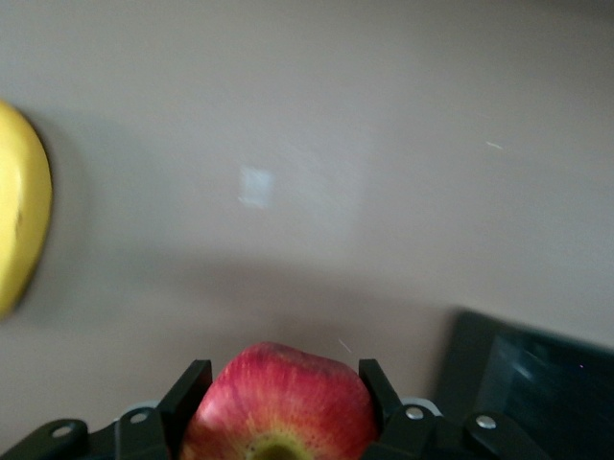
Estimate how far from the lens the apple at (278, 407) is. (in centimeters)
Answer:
11.6 cm
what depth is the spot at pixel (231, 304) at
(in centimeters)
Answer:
31.8 cm
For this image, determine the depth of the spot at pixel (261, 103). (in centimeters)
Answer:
31.1 cm
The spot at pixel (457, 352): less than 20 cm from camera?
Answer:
No
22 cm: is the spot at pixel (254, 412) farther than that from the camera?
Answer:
No
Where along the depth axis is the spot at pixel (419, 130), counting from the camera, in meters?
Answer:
0.320 m
